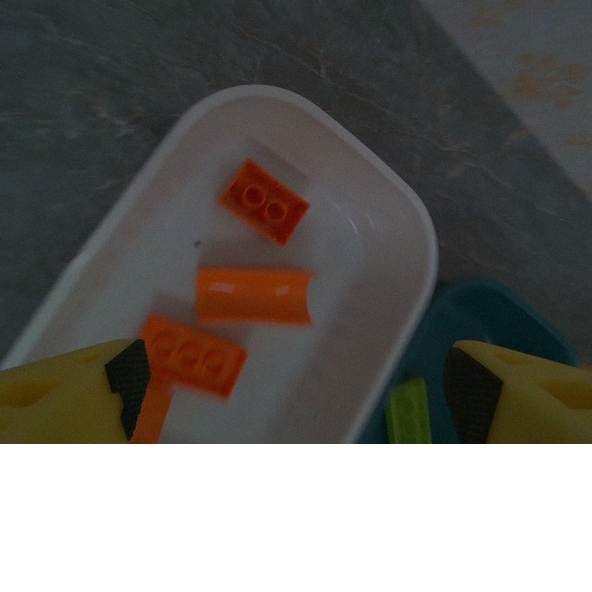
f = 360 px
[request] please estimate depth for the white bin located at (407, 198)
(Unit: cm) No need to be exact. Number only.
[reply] 21
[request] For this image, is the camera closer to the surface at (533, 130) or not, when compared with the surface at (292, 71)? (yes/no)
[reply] no
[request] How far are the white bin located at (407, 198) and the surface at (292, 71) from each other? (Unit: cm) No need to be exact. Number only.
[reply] 12
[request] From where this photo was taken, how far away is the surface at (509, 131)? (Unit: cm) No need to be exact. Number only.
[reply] 32
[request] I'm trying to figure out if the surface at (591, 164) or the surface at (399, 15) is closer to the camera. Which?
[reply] surface at (399, 15)
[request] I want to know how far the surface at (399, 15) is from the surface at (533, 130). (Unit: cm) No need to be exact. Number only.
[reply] 17
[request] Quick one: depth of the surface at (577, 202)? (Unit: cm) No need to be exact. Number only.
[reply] 35
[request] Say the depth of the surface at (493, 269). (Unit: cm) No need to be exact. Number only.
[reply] 32
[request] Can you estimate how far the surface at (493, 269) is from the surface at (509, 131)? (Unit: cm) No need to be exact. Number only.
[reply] 12
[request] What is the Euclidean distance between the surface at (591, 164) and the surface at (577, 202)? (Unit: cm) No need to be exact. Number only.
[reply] 4
